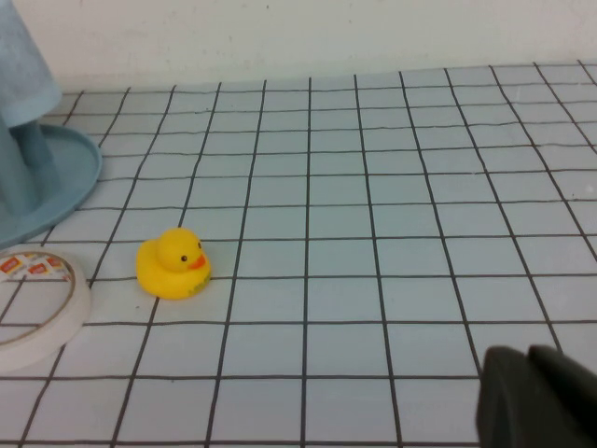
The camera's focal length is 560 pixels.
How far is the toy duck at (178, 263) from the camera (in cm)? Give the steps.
Real size: about 3.9 cm
Opposite edges: (138, 281), (202, 253)
Apparent size = sqrt((202 - 138)^2 + (281 - 253)^2) = 70 px
Depth = focal length * real size / apparent size = 560 * 3.9 / 70 = 31.2 cm
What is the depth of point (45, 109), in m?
0.38
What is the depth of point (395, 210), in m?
0.36
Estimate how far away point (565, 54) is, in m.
0.51
